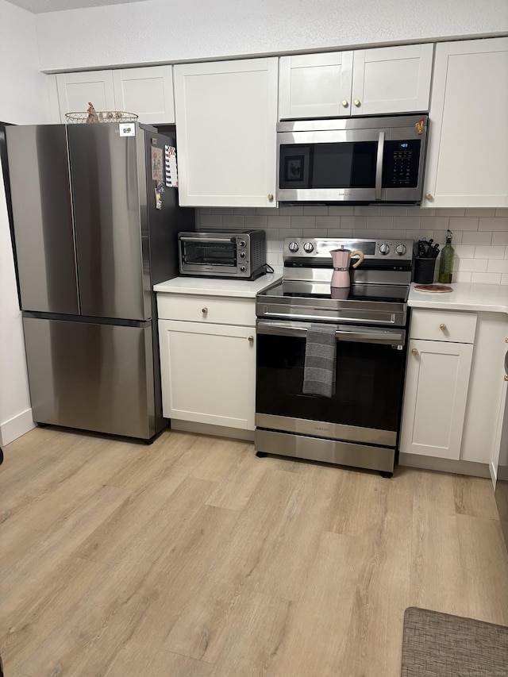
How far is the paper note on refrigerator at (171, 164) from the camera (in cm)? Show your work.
Edge pixels: (170, 145), (171, 188)
Physical span ≈ 24.7 cm
Apparent span = sqrt((171 - 170)^2 + (188 - 145)^2) = 43 px
Focal length ≈ 510 px
Depth = focal length * physical span / apparent span = 510 * 24.7 / 43 = 293.0 cm
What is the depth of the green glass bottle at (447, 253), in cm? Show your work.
Edge pixels: (449, 230), (444, 284)
Physical span ≈ 31.0 cm
Apparent span = sqrt((449 - 444)^2 + (284 - 230)^2) = 54 px
Depth = focal length * physical span / apparent span = 510 * 31.0 / 54 = 292.8 cm
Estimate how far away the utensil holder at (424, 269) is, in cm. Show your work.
Edge pixels: (424, 257), (424, 284)
Physical span ≈ 15.4 cm
Apparent span = 284 - 257 = 27 px
Depth = focal length * physical span / apparent span = 510 * 15.4 / 27 = 290.9 cm
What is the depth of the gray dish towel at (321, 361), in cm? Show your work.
Edge pixels: (323, 324), (318, 396)
Physical span ≈ 36.5 cm
Apparent span = sqrt((323 - 318)^2 + (396 - 324)^2) = 72 px
Depth = focal length * physical span / apparent span = 510 * 36.5 / 72 = 258.5 cm
